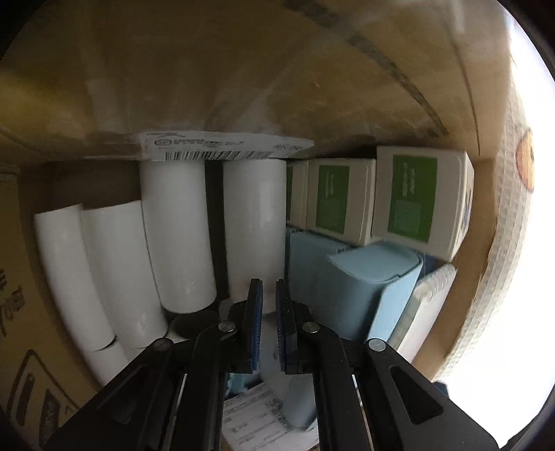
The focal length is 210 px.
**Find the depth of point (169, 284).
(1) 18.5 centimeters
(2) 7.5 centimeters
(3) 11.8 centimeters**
(3) 11.8 centimeters

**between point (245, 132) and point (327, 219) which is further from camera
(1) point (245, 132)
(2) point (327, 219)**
(2) point (327, 219)

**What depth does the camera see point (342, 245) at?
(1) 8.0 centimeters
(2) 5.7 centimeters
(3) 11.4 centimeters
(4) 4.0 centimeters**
(3) 11.4 centimeters

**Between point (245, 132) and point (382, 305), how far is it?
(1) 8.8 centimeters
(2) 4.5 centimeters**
(1) 8.8 centimeters

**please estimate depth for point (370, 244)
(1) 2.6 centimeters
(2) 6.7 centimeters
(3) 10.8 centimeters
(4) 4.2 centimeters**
(3) 10.8 centimeters

